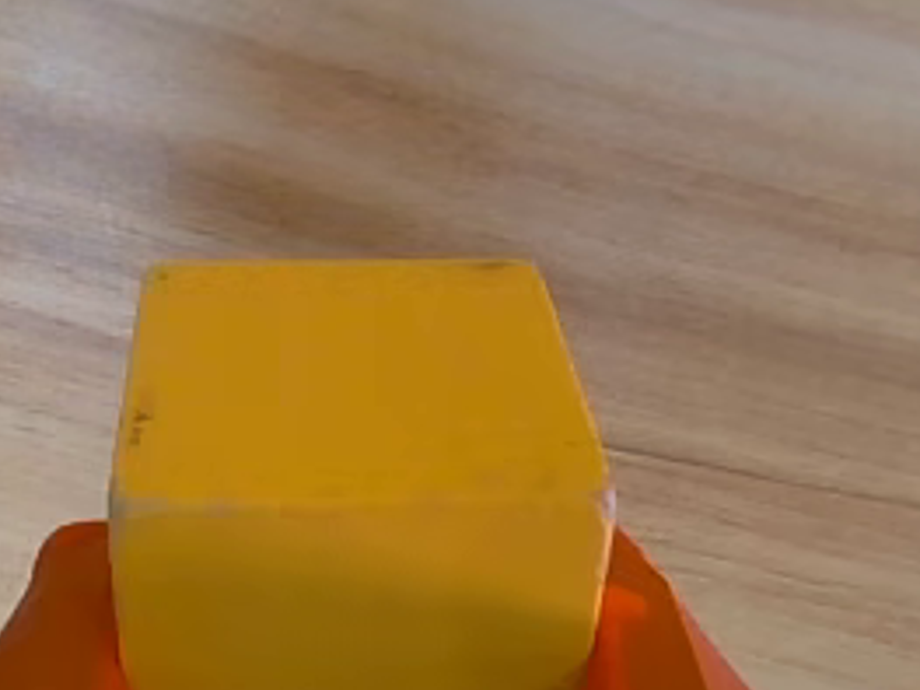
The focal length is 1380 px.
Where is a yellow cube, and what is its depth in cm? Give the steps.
Location: (362, 499)
Edge pixels: (113, 551), (606, 551)
Apparent size = 606 - 113 = 493 px
Real size ≈ 4.0 cm
Distance = focal length × real size / apparent size = 1380 × 4.0 / 493 = 11.2 cm
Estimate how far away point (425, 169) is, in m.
0.19
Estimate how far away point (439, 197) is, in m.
0.19
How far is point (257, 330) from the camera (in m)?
0.12
